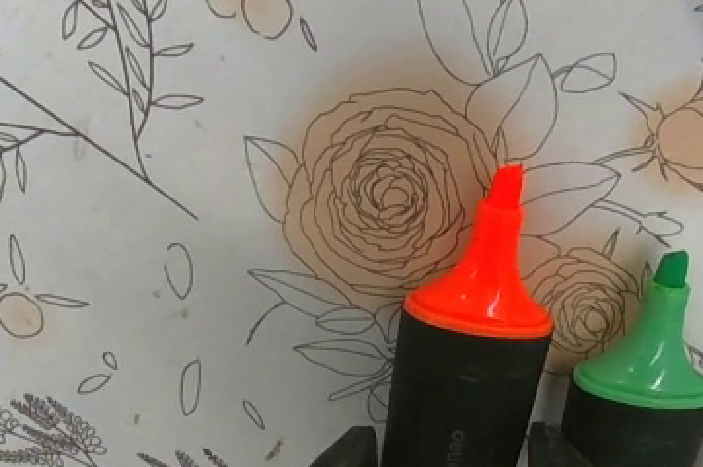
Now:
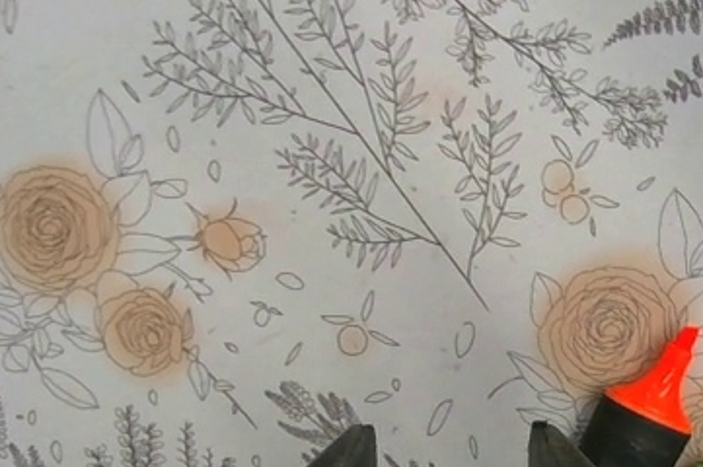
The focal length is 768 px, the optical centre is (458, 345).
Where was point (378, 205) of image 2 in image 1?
out of view
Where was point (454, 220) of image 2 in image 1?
[84, 88]
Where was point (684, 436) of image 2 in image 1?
[543, 339]
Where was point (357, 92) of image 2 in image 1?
out of view
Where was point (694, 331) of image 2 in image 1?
[518, 169]
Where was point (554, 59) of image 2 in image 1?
out of view
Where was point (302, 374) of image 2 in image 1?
out of view
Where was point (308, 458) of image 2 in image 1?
out of view
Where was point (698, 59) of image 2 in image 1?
out of view
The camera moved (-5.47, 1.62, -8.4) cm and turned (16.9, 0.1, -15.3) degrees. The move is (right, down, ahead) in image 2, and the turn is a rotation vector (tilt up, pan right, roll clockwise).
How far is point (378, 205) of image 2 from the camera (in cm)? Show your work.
Same point in image 1: out of view, so can't triangulate
Depth by eye ~ 22.5 cm
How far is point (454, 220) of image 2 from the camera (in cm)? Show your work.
Same point in image 1: (84, 88)
Lens distortion: small
Corrected for the turn = (84, 88) rotated by (-16.9, -0.1, 15.3) degrees = (154, 239)
Parallax in x = 154 - 454 = -300 px
Pixels from centre = 154 - 458 = -304 px
Depth = (focal length * move right - pixels from centre * move ahead) / parallax = (768 * (-5.47) - (-304) * (-8.4)) / (-300) = (-4200.96 - 2553.6) / (-300) = -6754.56 / (-300) = 22.5 cm
